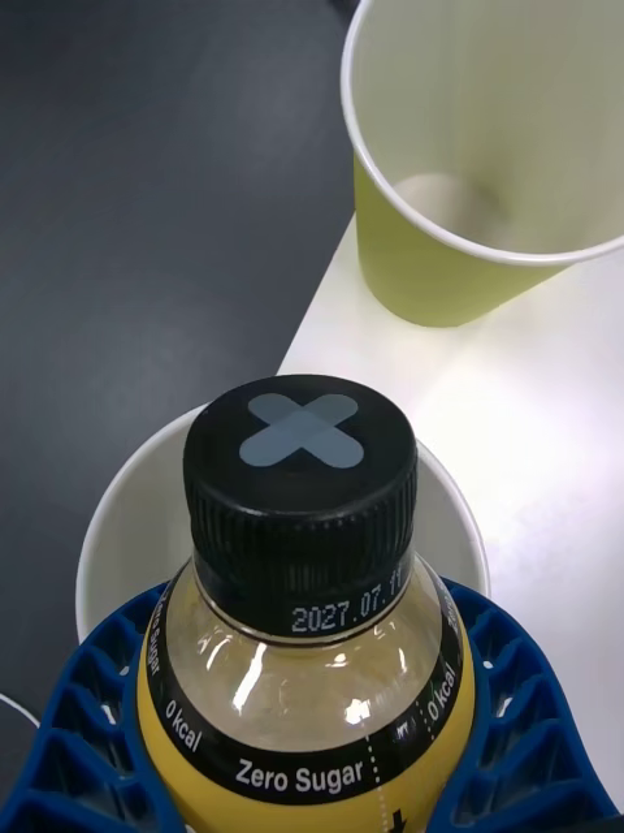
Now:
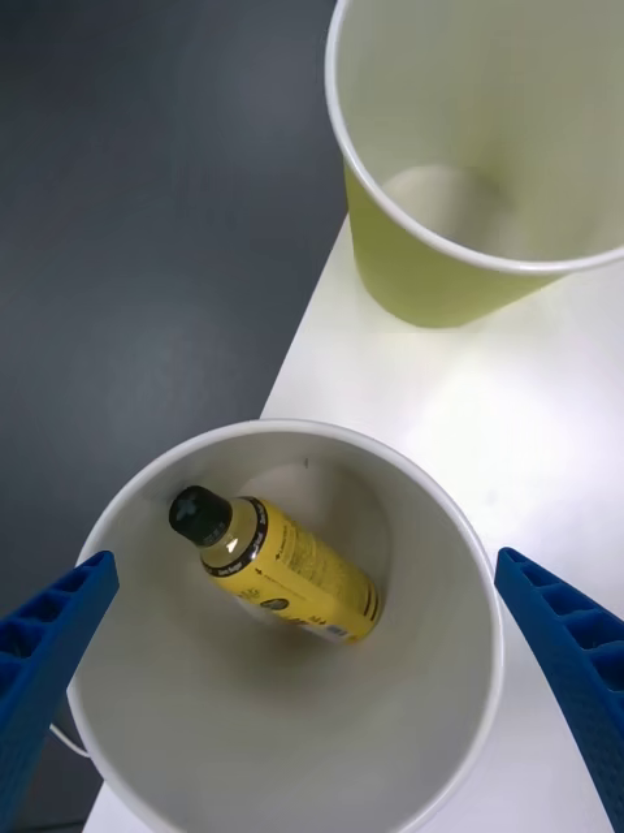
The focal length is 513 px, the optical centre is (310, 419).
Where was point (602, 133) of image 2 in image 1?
[597, 141]
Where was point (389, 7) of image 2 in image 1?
[399, 16]
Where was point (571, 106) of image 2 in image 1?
[568, 115]
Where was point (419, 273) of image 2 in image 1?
[423, 268]
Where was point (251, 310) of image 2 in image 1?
[256, 306]
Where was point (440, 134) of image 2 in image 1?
[442, 141]
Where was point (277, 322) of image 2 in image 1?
[282, 318]
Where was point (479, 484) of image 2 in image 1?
[475, 480]
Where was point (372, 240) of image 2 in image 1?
[379, 236]
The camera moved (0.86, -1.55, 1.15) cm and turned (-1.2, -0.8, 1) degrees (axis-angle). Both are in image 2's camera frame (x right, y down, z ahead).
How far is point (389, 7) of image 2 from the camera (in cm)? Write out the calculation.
Same point in image 1: (399, 16)
Lens distortion: small
Without the rotation = (399, 16) rotated by (1.2, 0.8, -1) degrees = (401, -4)
Shift in x = 401 − 389 = 12 px
Pixels from centre = 401 − 310 = 91 px
Depth = (focal length × move right − pixels from centre × move ahead) ÷ shift = (513 × 0.86 − 91 × 1.15) ÷ 12 = (441.18 − 104.65) ÷ 12 = 336.53 ÷ 12 = 28.0 cm
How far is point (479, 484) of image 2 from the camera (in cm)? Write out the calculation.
Same point in image 1: (475, 480)
Lens distortion: small
Without the rotation = (475, 480) rotated by (1.2, 0.8, -1) degrees = (484, 466)
Shift in y = 466 − 484 = -18 px
Pixels from centre = 466 − 419 = 47 px
Depth = (focal length × move down − pixels from centre × move ahead) ÷ shift = (513 × (-1.55) − 47 × 1.15) ÷ (-18) = (-795.15 − 54.05) ÷ (-18) = -849.2 ÷ (-18) = 47.2 cm
